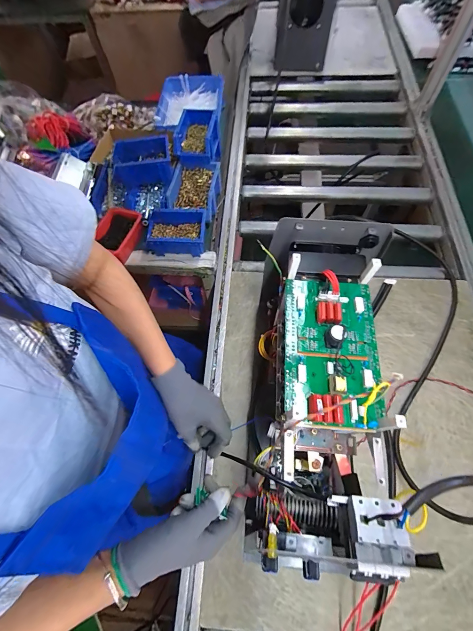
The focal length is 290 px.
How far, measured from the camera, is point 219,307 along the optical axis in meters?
0.742

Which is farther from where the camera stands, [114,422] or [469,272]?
[469,272]

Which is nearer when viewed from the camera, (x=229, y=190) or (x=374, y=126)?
(x=229, y=190)

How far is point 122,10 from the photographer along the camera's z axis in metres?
1.482

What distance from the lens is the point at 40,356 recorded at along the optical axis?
0.735 feet

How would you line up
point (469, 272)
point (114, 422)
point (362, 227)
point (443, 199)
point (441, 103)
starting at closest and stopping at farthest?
point (114, 422), point (362, 227), point (469, 272), point (443, 199), point (441, 103)

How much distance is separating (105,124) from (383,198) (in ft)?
3.141

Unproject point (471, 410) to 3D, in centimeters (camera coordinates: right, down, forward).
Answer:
(49.2, 19.8, 60.4)

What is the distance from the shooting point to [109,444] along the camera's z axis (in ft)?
0.977

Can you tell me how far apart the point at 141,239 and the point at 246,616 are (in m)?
0.805

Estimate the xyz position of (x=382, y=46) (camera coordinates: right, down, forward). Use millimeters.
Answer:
(614, -1136, 1216)

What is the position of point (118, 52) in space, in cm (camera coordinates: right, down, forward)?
(-66.7, -148.2, 162.7)

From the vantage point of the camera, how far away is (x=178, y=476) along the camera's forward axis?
46.0 cm

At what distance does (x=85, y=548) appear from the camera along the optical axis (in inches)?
10.24

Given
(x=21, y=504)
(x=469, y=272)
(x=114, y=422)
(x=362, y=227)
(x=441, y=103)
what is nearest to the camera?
(x=21, y=504)

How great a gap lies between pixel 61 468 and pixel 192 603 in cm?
43.8

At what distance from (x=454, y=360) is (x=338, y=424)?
455mm

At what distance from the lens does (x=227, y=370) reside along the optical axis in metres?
0.659

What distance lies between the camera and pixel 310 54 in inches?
44.47

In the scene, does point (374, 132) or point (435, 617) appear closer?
point (435, 617)

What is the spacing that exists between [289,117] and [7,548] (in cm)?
140.2

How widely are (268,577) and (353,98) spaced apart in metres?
1.486

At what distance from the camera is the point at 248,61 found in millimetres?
1209
